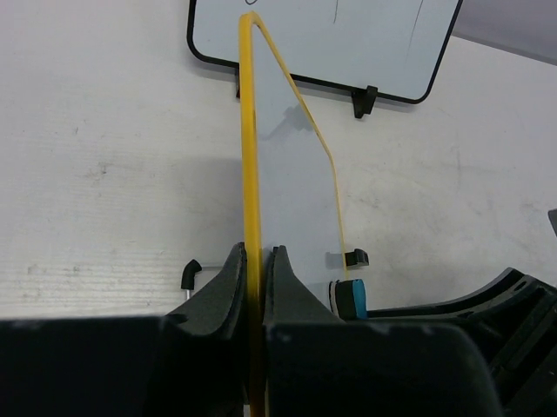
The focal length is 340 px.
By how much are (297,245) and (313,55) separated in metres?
0.260

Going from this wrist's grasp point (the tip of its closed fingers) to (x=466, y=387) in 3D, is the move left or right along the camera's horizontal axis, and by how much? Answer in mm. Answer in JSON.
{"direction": "right", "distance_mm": 21}

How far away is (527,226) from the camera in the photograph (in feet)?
1.520

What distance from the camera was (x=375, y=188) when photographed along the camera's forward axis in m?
0.391

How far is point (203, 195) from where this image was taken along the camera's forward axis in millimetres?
319

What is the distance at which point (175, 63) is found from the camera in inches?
13.82

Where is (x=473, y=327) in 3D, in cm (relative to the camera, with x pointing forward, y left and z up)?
(19.6, -11.4, -6.7)

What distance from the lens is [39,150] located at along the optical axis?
28.2cm

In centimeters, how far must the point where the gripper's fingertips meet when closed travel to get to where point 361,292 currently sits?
12.4

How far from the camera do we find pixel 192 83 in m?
0.351

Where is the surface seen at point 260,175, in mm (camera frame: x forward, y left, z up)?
(137, 6, 15)

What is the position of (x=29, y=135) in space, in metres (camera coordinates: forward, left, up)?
(0.283, 0.207, 0.065)

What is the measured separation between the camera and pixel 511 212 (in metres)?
0.460

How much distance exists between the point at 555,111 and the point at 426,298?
0.458 meters

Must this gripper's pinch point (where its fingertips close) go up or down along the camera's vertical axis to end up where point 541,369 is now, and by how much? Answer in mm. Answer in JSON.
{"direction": "down", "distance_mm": 65}

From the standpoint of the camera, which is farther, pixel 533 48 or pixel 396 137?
pixel 533 48

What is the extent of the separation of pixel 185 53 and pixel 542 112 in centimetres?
57.5

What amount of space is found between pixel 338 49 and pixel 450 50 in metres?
0.264

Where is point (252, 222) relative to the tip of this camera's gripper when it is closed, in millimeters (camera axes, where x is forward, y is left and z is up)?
(-29, 3, 13)

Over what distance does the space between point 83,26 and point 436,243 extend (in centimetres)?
43.8

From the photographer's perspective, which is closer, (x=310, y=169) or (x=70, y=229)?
(x=310, y=169)

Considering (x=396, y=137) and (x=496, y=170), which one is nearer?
(x=396, y=137)

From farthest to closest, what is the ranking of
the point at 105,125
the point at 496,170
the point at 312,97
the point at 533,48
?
the point at 533,48, the point at 496,170, the point at 312,97, the point at 105,125

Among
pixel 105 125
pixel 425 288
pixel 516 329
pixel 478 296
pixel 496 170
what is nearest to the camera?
pixel 516 329

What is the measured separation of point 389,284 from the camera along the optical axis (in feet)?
1.177

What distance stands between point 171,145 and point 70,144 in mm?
84

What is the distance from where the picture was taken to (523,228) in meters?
0.458
